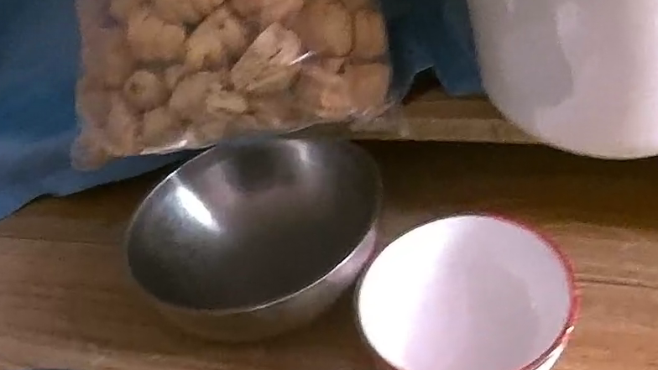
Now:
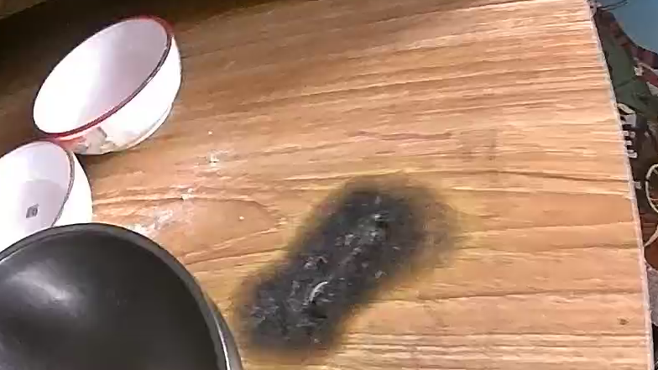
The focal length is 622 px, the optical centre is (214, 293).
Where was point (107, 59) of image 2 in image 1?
[452, 260]
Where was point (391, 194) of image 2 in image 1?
out of view
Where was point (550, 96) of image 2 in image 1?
out of view
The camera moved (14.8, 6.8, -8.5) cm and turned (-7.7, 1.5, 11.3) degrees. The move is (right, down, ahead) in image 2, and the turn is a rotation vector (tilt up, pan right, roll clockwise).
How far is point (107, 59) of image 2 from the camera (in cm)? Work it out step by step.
Match in image 1: (452, 260)
Lens distortion: too large to triangulate
Estimated depth ≈ 33.4 cm
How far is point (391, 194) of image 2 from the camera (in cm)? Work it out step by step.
Match in image 1: out of view, so can't triangulate
Estimated depth ≈ 23.3 cm
